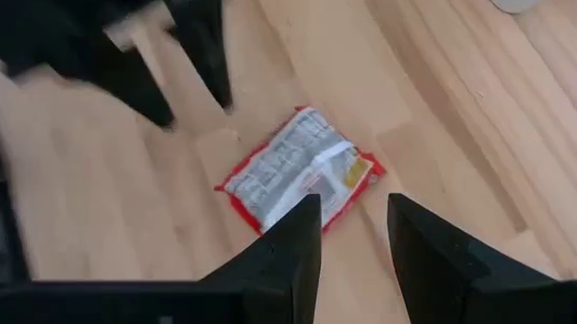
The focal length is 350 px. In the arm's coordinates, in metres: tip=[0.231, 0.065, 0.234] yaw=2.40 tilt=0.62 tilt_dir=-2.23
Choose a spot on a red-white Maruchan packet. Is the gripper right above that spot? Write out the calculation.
Red-white Maruchan packet: pixel (309, 162)
Spot straight below the gripper: (350, 229)
Error right in the picture ≈ -0.042 m
Error up in the picture ≈ 0.069 m
Picture right, in the arm's axes = (cos(yaw), sin(yaw)) = (cos(2.40), sin(2.40)) = (-0.737, 0.675)
Picture up, in the arm's axes = (-sin(yaw), cos(yaw)) = (-0.675, -0.737)
Move = error right · picture right + error up · picture up = -0.042 · (-0.737, 0.675) + 0.069 · (-0.675, -0.737) = (-0.016, -0.079) m
Target = tip + move = (0.231, 0.065) + (-0.016, -0.079) = (0.215, -0.014) m
Distance to move = √((-0.016)² + (-0.079)²) = 0.081 m
Lined up (within 0.02 m)? 0.081 ≥ 0.02, so no
